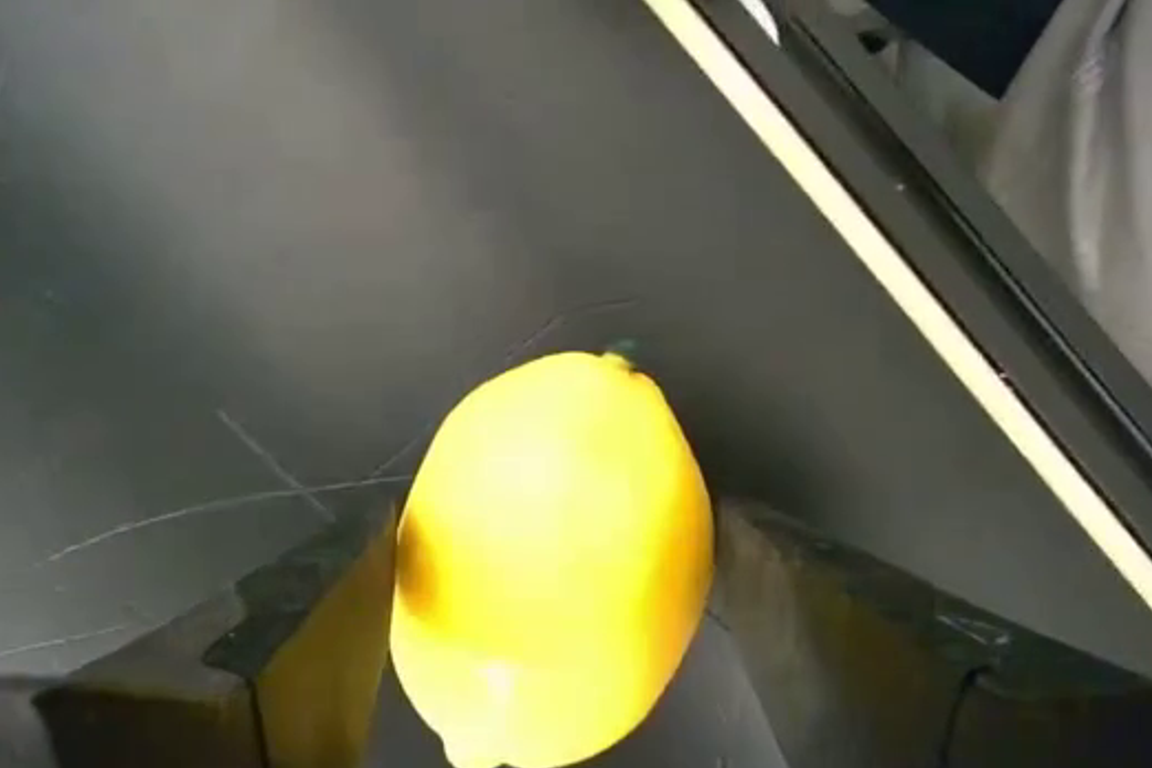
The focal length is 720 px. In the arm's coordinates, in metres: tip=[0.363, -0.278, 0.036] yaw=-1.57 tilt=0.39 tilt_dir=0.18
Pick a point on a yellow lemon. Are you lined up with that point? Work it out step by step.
Yellow lemon: at (555, 550)
Where the gripper would land: (560, 526)
Error right in the image: about -0.001 m
Error up in the image: about -0.002 m
Image right, in the arm's axes = (cos(yaw), sin(yaw)) = (cos(-1.57), sin(-1.57)) = (0.001, -1.000)
Image up, in the arm's axes = (-sin(yaw), cos(yaw)) = (1.000, 0.001)
Move = error right * image right + error up * image up = -0.001 * (0.001, -1.000) + (-0.002) * (1.000, 0.001) = (-0.002, 0.001) m
Goal = tip + move = (0.363, -0.278) + (-0.002, 0.001) = (0.361, -0.277) m
Distance to move = sqrt((-0.002)^2 + 0.001^2) = 0.002 m
Lined up (within 0.02 m)? 0.002 < 0.02, so yes
